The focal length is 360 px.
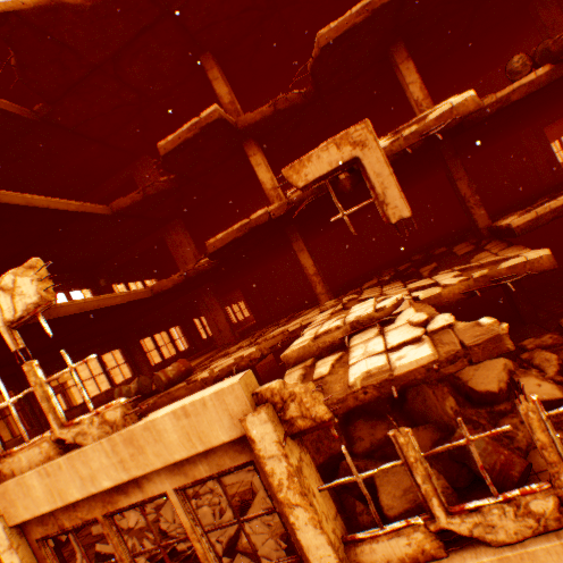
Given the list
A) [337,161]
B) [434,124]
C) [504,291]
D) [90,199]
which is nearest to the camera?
[337,161]

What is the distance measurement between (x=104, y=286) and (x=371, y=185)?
14.5 metres

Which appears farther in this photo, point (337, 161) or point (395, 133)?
point (395, 133)

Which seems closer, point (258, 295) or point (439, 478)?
point (439, 478)

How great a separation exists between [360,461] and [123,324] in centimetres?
1212

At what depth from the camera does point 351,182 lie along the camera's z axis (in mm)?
6301

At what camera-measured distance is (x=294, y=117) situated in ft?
38.3

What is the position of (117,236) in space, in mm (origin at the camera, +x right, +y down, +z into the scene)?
(-6303, -1709, 14363)

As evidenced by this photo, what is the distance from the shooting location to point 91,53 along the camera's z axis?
32.6 feet

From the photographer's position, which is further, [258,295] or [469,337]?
[258,295]

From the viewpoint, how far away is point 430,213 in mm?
17497

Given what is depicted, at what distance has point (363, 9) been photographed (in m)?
8.62

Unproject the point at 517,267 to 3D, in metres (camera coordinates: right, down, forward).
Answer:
(4.52, -0.26, 6.79)

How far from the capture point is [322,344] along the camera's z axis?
226 inches

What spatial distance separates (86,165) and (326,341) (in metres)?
13.2

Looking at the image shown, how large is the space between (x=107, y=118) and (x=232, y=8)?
17.5 ft

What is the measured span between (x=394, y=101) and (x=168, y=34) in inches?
335

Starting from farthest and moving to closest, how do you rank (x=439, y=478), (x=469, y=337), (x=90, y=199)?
(x=90, y=199), (x=439, y=478), (x=469, y=337)

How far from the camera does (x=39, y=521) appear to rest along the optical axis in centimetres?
589

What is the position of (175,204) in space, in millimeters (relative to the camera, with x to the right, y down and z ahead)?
(-4001, -2890, 14084)

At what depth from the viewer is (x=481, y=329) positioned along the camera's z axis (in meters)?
4.03

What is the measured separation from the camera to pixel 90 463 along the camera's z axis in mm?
5331

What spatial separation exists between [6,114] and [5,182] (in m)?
3.62
